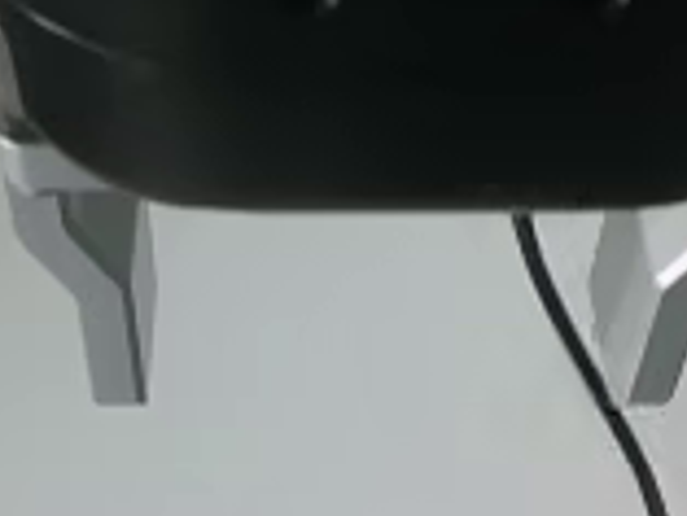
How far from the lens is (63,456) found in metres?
1.17

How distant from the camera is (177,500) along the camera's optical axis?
1.12 meters

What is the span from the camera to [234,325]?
1209 mm

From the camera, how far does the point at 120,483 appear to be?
3.731ft

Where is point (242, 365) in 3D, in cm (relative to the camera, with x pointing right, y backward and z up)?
(-9.0, -118.2, -9.6)

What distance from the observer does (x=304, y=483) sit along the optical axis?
1.10 meters

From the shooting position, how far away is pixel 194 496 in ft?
3.66

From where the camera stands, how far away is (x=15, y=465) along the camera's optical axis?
117.0 cm

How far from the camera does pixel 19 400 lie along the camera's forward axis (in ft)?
3.98

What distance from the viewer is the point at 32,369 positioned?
4.035 feet
